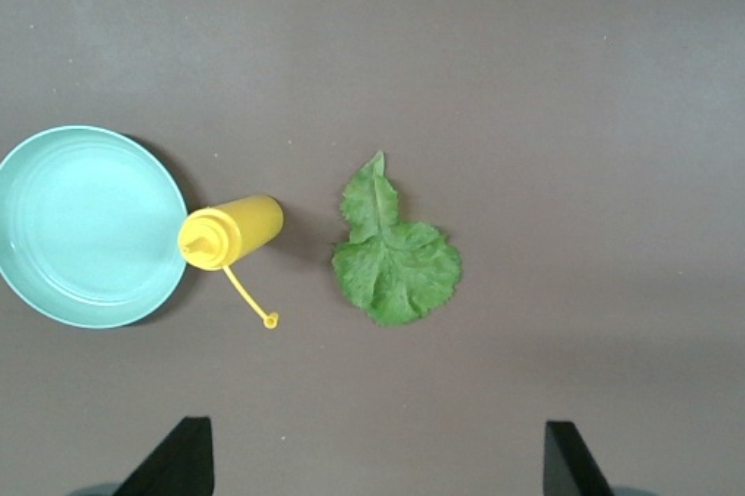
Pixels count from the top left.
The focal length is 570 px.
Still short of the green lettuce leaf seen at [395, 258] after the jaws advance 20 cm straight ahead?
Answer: Yes.
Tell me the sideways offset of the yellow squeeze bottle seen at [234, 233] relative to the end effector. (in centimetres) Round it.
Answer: 13 left
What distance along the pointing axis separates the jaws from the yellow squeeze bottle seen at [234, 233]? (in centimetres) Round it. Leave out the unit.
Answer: 27
